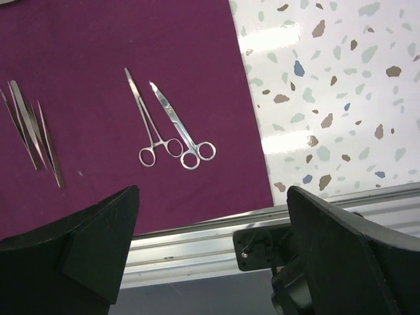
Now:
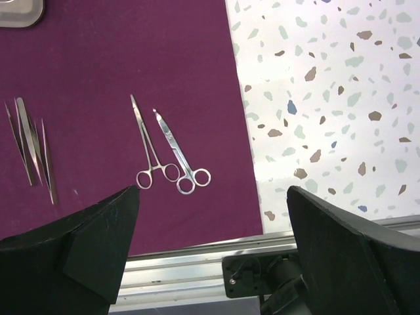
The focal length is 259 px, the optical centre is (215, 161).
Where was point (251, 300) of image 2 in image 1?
[264, 272]
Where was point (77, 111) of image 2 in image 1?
[72, 90]
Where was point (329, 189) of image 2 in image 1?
[343, 156]
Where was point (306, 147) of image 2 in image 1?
[317, 111]
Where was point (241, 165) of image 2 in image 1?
[246, 136]
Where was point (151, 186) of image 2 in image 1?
[155, 162]
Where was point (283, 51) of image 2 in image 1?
[287, 5]
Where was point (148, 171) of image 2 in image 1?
[150, 148]
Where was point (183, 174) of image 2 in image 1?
[186, 148]
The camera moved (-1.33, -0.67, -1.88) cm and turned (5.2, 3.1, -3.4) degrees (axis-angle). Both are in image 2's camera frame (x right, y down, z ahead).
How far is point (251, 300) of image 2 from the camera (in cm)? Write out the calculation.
In image 1: (264, 272)
Lens distortion: small
Corrected for the turn = (264, 272) rotated by (-5.2, -3.1, 3.4) degrees = (244, 302)
Parallax in x = 244 - 251 = -7 px, too small to triangulate
Depth: about 42.4 cm
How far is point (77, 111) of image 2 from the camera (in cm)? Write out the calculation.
In image 1: (72, 90)
Lens distortion: small
Corrected for the turn = (72, 90) rotated by (-5.2, -3.1, 3.4) degrees = (60, 104)
Parallax in x = 60 - 77 = -17 px
Pixels from centre = 60 - 215 = -155 px
Depth = (focal length * move right - pixels from centre * move ahead) / parallax = (259 * (-1.33) - (-155) * (-1.88)) / (-17) = (-344.47 - 291.4) / (-17) = -635.87 / (-17) = 37.4 cm
